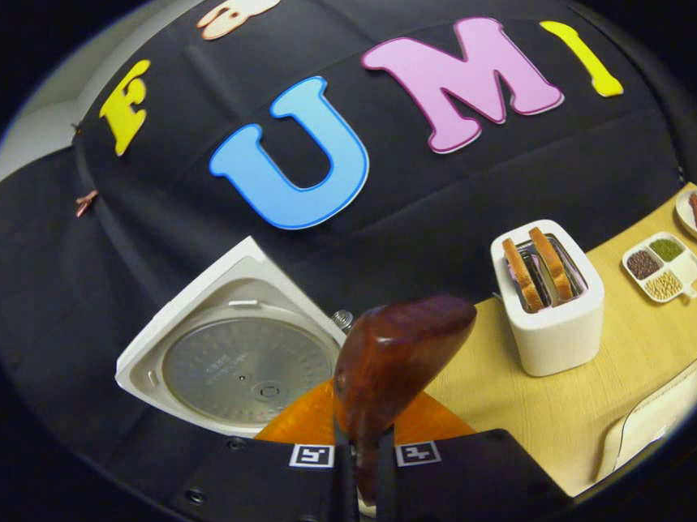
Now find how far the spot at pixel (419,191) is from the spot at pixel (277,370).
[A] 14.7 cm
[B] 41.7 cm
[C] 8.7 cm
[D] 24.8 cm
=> [B]
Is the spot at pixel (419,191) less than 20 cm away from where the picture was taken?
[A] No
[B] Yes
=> [A]
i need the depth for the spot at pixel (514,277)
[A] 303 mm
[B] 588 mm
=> [A]
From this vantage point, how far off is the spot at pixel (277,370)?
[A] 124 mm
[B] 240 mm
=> [B]
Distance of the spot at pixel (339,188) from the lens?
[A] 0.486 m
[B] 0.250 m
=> [A]
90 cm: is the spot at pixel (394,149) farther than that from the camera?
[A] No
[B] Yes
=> [A]
